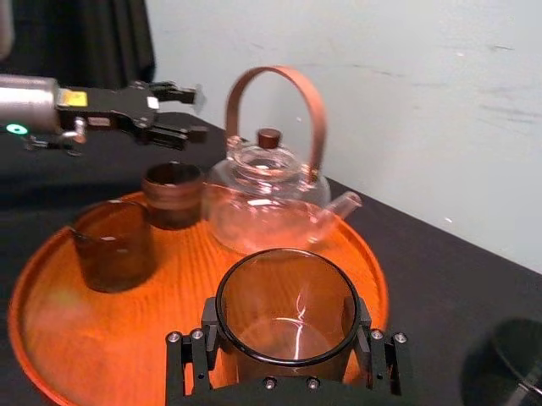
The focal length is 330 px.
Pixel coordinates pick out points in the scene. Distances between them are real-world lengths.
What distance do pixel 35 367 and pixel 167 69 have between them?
2.841ft

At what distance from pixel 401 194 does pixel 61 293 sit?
0.440 metres

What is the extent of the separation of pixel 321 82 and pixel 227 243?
33.4cm

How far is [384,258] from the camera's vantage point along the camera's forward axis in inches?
15.01

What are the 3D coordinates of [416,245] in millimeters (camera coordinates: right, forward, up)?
(176, 409, -46)

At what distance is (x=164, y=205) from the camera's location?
37.4 centimetres

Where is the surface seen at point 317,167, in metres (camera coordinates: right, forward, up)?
(0.043, 0.324, 0.039)

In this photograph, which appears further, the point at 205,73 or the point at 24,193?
the point at 205,73

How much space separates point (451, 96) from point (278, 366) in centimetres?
39.6

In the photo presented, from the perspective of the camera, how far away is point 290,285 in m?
0.197

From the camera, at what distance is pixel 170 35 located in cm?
85.9

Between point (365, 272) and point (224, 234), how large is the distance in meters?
0.153

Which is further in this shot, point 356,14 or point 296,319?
point 356,14

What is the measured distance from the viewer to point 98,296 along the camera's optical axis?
0.294 m

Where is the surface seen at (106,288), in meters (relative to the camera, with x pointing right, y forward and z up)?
(-0.149, 0.296, -0.072)

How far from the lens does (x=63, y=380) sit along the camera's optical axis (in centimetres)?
22.5

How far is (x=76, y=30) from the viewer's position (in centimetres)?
89.0

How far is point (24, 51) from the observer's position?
0.807m

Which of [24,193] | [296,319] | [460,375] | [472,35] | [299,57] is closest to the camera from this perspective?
[296,319]

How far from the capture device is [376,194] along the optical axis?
0.528 m

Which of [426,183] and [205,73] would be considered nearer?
[426,183]

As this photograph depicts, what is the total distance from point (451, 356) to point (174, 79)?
903 mm

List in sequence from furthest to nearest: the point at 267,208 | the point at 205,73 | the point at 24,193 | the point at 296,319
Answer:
the point at 205,73 > the point at 24,193 > the point at 267,208 > the point at 296,319
